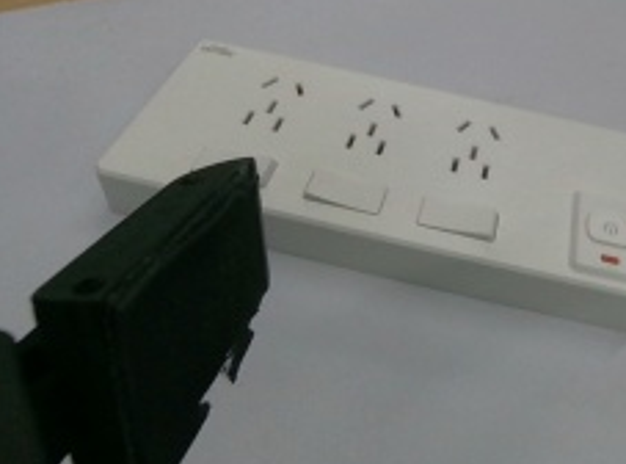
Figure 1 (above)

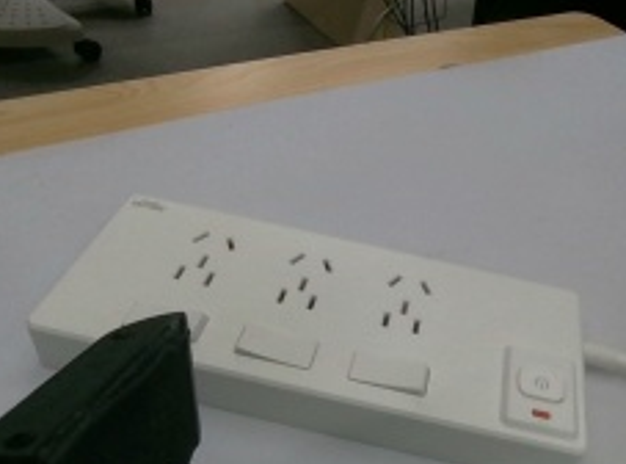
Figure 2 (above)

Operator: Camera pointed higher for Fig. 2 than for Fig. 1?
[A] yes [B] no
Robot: A
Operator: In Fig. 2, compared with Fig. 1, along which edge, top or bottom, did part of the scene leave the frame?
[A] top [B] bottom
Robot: B
